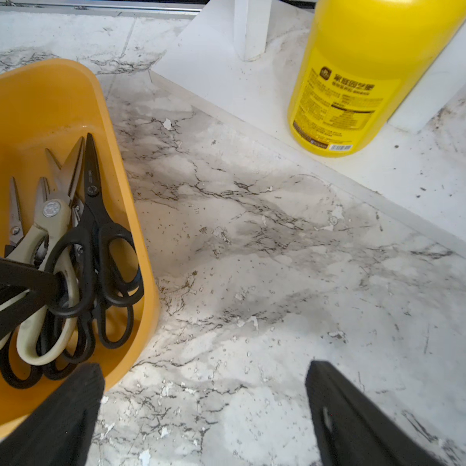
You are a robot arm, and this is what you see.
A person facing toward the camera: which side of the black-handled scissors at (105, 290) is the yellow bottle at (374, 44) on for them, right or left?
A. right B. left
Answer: B
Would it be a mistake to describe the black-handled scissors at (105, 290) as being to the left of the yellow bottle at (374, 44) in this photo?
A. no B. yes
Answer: A
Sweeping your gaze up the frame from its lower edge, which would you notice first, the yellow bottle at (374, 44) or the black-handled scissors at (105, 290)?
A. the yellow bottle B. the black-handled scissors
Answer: B
